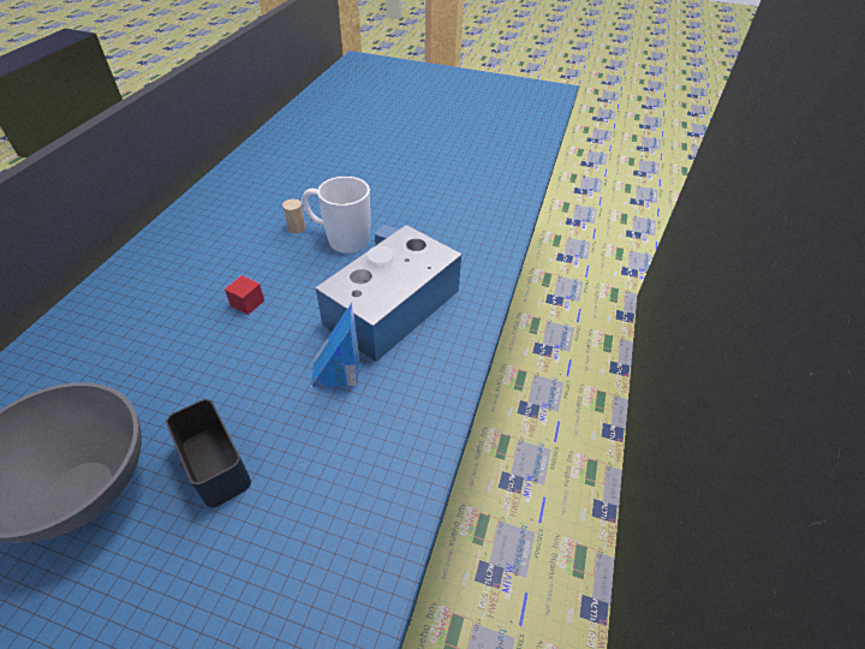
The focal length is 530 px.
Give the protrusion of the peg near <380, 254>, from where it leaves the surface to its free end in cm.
1 centimeter

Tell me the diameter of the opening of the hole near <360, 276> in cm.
3 centimeters

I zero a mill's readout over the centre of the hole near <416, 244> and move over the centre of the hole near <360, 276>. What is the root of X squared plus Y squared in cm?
11 centimeters

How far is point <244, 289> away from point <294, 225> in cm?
19 centimeters

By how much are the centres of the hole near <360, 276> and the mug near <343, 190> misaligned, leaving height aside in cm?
18 centimeters

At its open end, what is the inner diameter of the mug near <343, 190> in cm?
8 centimeters

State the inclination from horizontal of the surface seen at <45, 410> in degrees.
69°

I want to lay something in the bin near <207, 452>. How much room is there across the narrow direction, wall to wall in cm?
5 centimeters

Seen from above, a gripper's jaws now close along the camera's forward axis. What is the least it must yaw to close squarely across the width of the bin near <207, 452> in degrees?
55°

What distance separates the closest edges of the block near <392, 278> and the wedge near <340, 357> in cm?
1 centimeter

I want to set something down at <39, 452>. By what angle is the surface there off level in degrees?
49°

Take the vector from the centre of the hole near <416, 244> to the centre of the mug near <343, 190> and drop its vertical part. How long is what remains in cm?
16 centimeters

